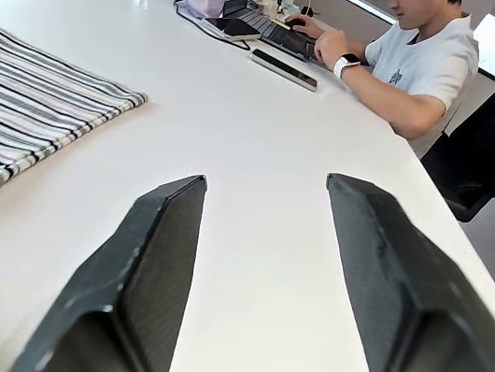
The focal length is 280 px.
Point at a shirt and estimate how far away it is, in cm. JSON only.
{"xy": [434, 67], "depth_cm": 69.3}
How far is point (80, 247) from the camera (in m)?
0.16
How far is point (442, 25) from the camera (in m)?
0.76
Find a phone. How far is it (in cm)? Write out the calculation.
Pixel: (260, 58)
Opposite edges: (251, 53), (316, 86)
Apparent size = √((316 - 251)² + (86 - 53)²) = 73 px
Physical size ≈ 14.6 cm
Distance = focal length · physical size / apparent size = 280 · 14.6 / 73 = 56.0 cm
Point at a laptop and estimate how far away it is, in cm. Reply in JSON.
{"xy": [293, 45], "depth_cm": 81.3}
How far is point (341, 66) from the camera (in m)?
0.68
